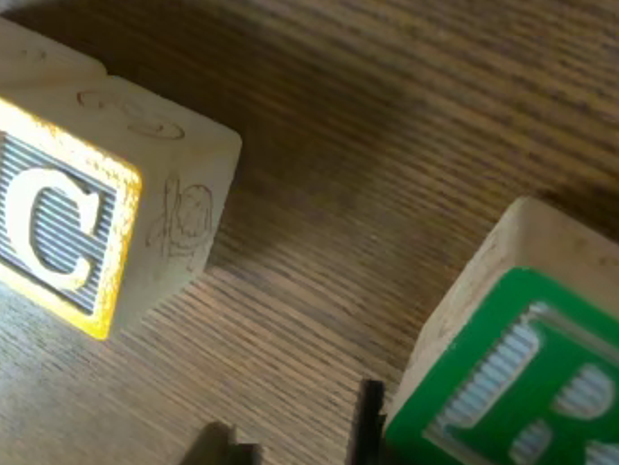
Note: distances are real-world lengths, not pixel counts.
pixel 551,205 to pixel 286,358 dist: 55 millimeters
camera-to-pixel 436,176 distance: 92 millimeters
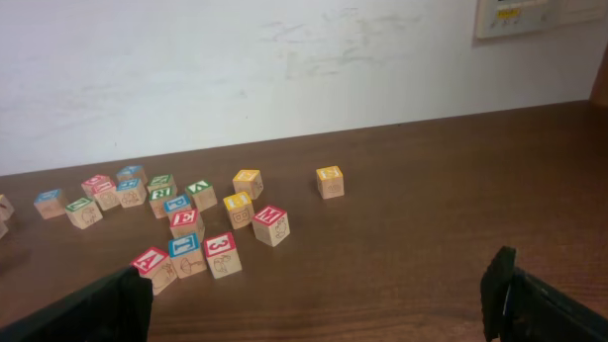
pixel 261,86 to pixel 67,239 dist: 378 millimeters
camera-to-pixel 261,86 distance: 580 millimeters
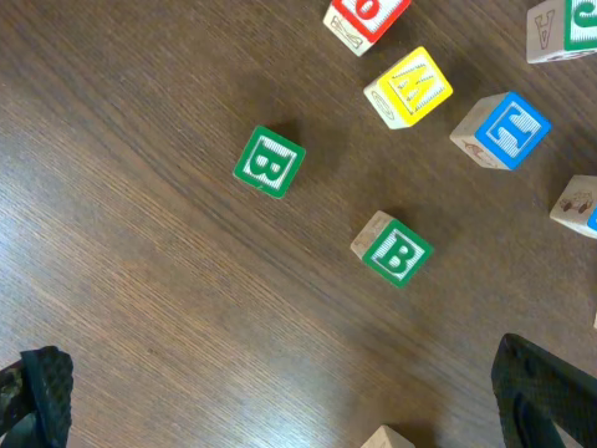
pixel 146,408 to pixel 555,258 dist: 290 millimeters
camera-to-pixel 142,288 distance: 254 millimeters
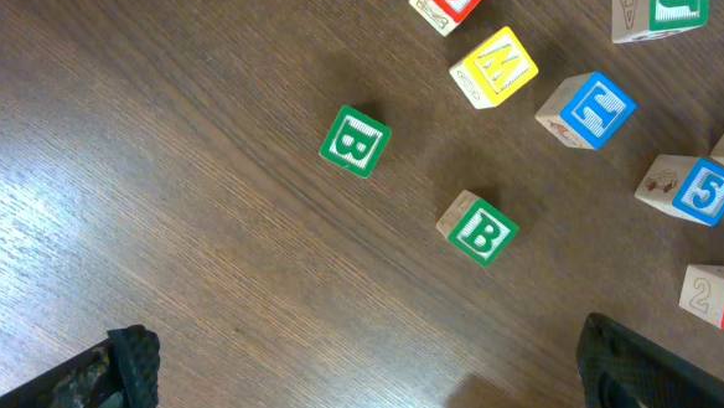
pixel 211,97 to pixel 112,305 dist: 153 millimeters
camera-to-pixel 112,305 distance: 262 millimeters
